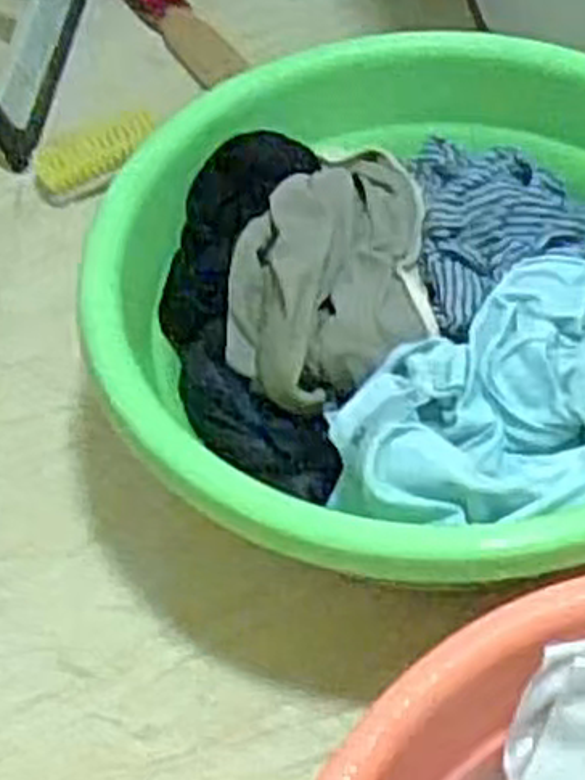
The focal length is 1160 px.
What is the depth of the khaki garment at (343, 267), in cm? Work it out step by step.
Endpoints: (323, 161), (323, 415)
True span ≈ 13.9 cm
Apparent span = 415 − 161 = 254 px
Depth = focal length × true span ÷ apparent span = 1160 × 13.9 ÷ 254 = 63.5 cm
